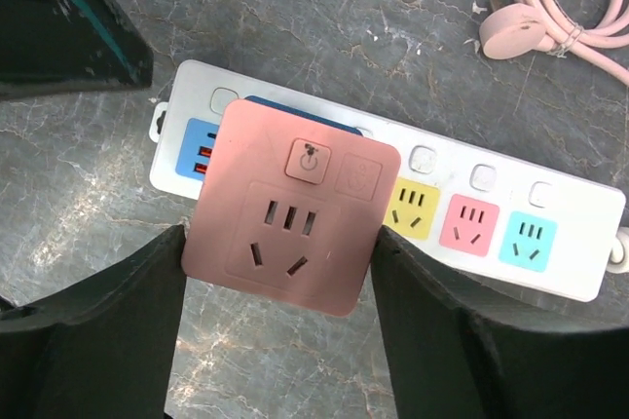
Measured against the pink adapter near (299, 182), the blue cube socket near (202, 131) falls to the left in the image.
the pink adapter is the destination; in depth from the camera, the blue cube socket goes closer
